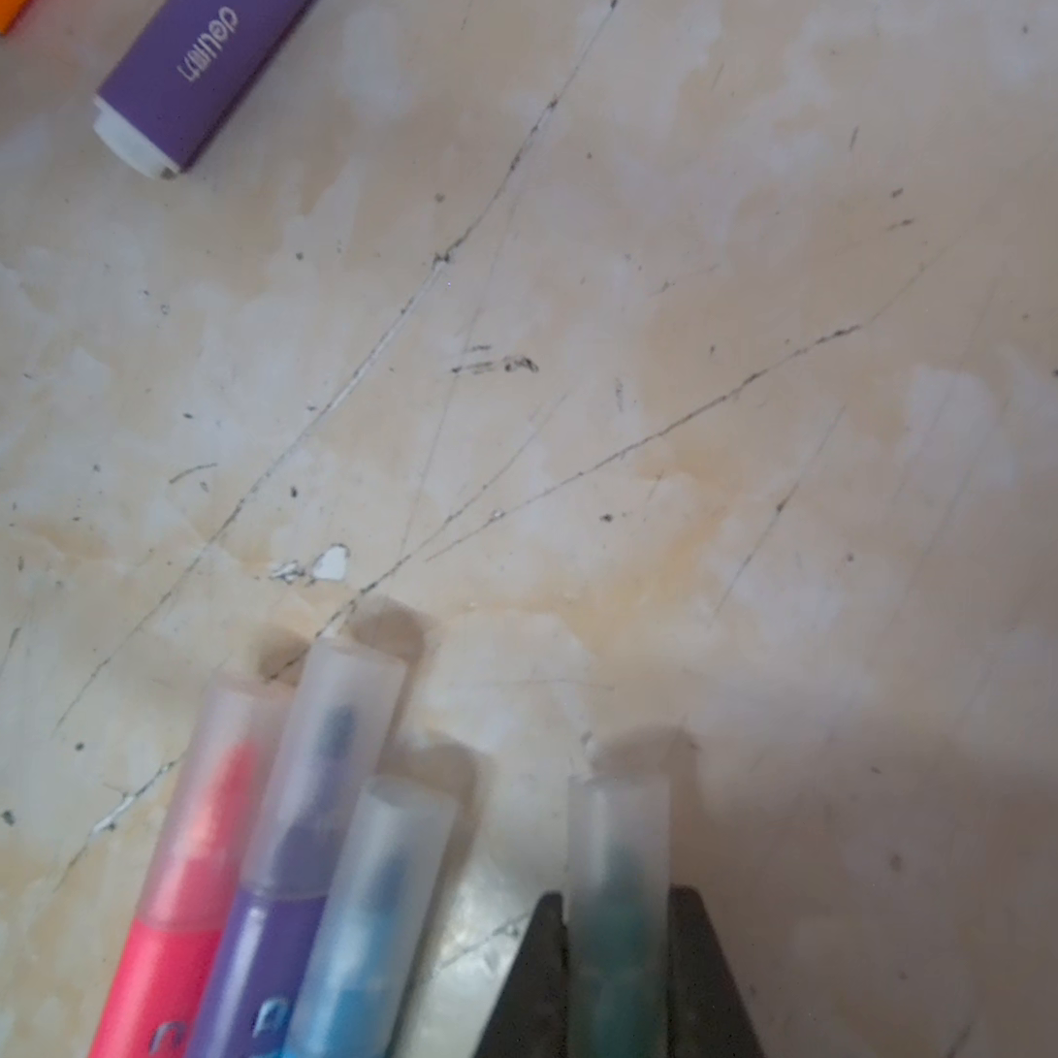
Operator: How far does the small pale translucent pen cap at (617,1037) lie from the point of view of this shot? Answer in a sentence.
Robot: From the viewpoint of this photo, the small pale translucent pen cap at (617,1037) is 8.0 cm away.
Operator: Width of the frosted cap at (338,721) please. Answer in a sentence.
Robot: Side to side, the width of the frosted cap at (338,721) is about 1.4 cm.
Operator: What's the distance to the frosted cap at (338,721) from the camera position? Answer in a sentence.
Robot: The depth of the frosted cap at (338,721) is 10.6 cm.
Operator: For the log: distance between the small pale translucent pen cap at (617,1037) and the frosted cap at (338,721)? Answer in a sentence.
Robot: The small pale translucent pen cap at (617,1037) and the frosted cap at (338,721) sit about 6.0 cm from each other.
